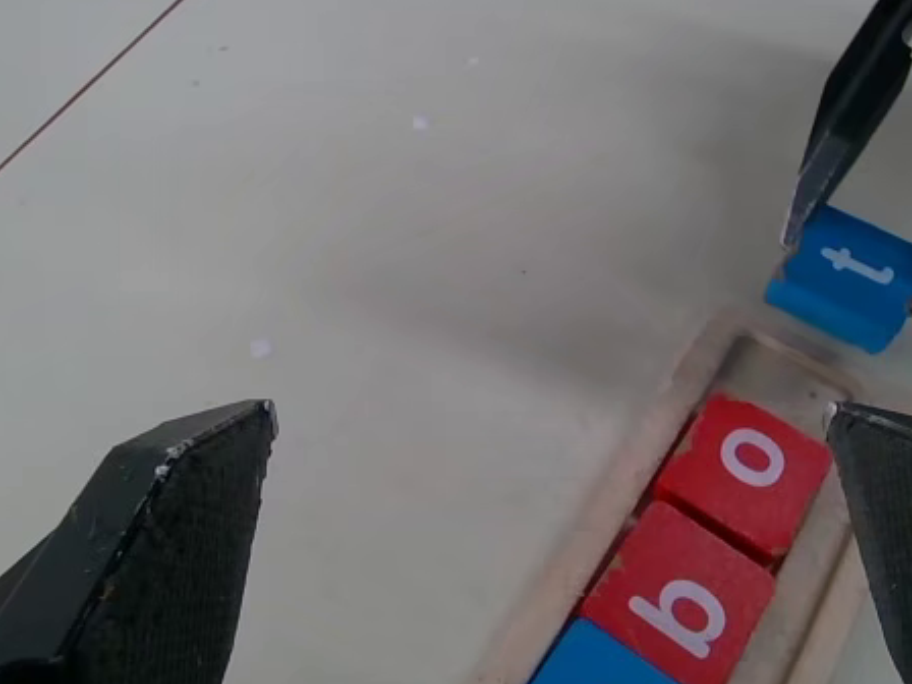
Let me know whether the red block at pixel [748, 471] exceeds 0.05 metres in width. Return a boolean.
False
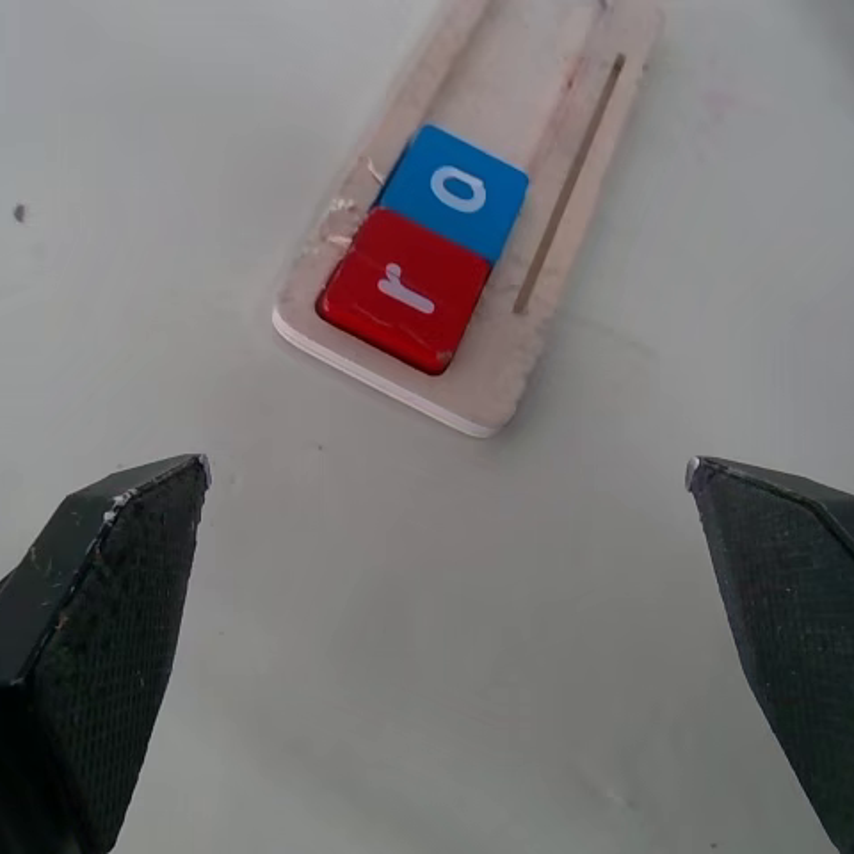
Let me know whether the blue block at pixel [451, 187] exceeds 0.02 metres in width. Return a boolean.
True
